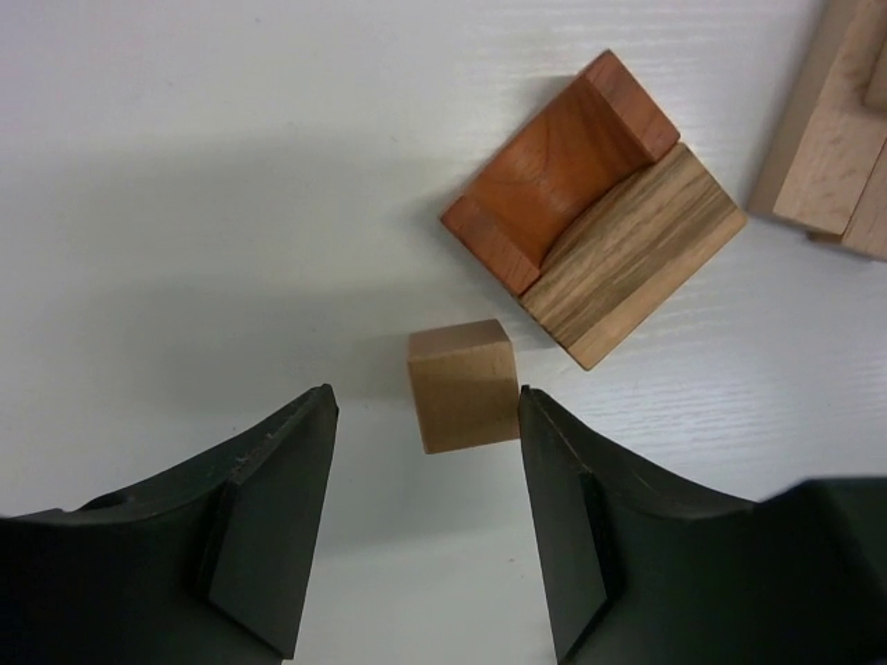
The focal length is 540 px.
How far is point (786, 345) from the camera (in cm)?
18.3
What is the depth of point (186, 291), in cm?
17.0
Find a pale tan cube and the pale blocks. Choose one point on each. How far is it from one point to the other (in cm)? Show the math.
Pale tan cube: pixel (463, 385), depth ≈ 15.4 cm
Pale blocks: pixel (832, 137), depth ≈ 15.5 cm
Offset in the image plane ≈ 12.8 cm
Depth offset = 15.5 − 15.4 = 0.1 cm
Straight-line distance = √(offset in the image plane² + depth offset²) = √(12.8² + 0.1²) = 12.8 cm
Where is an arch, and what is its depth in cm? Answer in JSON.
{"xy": [563, 173], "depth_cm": 15.7}
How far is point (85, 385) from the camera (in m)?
0.176
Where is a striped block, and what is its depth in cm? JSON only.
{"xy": [638, 256], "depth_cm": 14.5}
